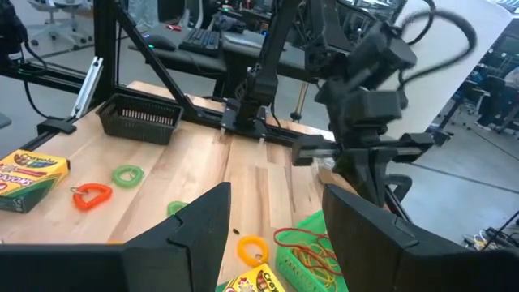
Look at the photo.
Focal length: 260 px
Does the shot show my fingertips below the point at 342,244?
No.
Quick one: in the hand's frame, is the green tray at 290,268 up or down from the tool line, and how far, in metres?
0.220 down
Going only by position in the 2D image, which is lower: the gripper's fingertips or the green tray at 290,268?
The green tray at 290,268.
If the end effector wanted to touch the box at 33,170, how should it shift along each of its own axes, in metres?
0.340 to the left; 0.110 down; 0.250 forward
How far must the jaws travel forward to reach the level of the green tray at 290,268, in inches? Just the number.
7.0
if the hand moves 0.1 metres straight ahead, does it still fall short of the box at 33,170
Yes.
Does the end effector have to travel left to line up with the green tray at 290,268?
No.
